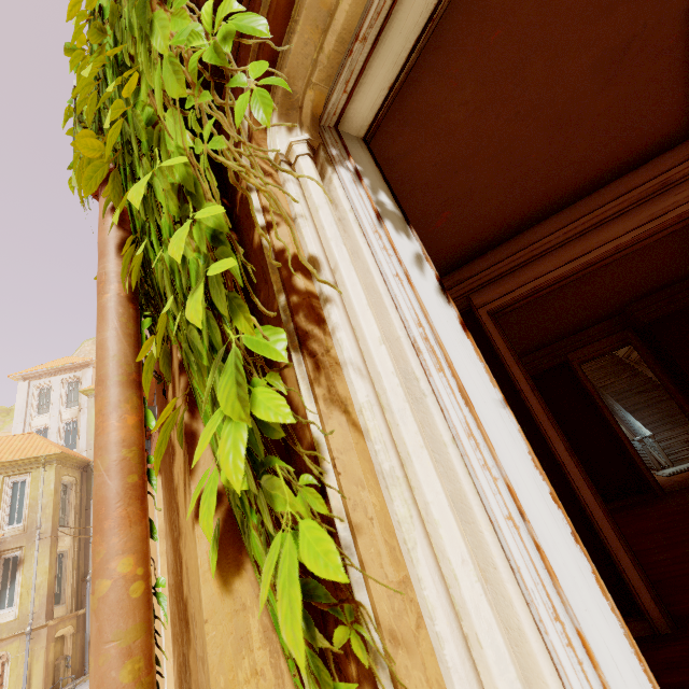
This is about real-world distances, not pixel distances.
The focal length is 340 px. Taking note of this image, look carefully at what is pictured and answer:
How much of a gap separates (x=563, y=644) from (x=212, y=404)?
1.10 m

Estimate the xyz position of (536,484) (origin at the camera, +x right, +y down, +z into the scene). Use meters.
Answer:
(0.55, 0.40, 0.99)

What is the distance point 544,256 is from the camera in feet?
13.0

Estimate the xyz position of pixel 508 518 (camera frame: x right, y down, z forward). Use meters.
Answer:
(0.43, 0.45, 0.90)

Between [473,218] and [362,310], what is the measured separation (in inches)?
119

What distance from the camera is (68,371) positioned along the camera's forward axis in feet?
103

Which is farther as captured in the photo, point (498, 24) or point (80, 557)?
point (80, 557)

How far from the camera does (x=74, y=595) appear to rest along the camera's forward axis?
19.5m

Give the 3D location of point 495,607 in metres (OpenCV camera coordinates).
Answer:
(0.39, 0.67, 0.88)

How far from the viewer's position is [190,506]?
1092 mm

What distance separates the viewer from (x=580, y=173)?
3520mm

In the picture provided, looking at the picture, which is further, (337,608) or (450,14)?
(450,14)

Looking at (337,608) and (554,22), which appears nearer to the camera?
(337,608)

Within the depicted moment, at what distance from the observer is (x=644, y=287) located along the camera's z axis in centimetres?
727

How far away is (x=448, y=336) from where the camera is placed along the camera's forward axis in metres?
1.18

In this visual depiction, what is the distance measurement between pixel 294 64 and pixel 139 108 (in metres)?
0.70

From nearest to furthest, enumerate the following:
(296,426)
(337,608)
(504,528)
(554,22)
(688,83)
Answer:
1. (337,608)
2. (504,528)
3. (296,426)
4. (554,22)
5. (688,83)

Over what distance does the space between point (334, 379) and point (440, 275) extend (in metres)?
3.64

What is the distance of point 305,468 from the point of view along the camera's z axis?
1.21 meters

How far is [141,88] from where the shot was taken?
132 centimetres

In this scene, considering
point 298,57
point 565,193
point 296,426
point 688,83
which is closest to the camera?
point 296,426

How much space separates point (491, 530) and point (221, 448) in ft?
2.37

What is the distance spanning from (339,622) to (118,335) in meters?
1.30
